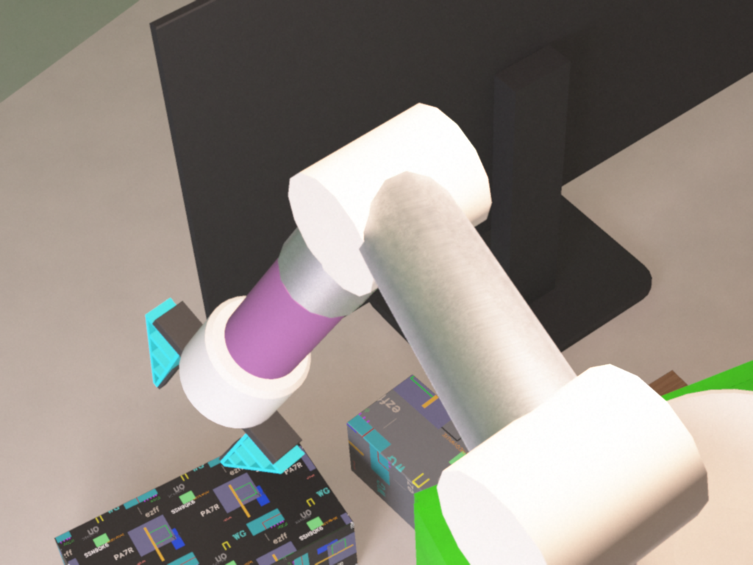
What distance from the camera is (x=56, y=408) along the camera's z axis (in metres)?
1.371

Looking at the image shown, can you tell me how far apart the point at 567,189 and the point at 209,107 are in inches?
22.01

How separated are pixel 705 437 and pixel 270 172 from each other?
35.2 cm

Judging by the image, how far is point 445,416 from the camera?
126.4cm

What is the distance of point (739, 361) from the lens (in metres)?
1.374

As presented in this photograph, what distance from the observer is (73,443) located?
1.346 m

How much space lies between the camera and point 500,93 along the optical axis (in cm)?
121.8

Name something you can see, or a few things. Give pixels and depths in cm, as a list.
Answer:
- monitor [459, 61]: 117.7 cm

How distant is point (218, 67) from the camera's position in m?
1.023

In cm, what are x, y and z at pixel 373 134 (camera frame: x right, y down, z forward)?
(-0.1, -6.5, 69.3)

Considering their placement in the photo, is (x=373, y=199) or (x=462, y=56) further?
(x=462, y=56)

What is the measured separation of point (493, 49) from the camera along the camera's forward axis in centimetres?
119.3

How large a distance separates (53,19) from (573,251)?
1.782 metres

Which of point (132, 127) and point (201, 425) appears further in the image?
point (132, 127)

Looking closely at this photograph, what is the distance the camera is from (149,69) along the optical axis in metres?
1.652

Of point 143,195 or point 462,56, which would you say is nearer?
point 462,56

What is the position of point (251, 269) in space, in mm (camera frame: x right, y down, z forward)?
(-93, -10, 1175)

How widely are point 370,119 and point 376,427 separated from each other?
257 millimetres
